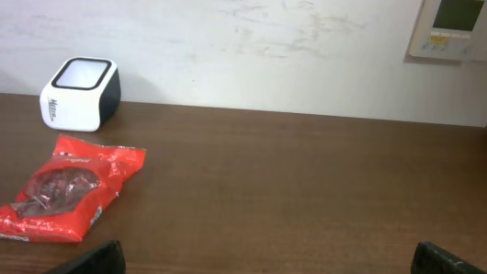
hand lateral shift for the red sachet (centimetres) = 20.7 to the left
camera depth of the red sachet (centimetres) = 31.6
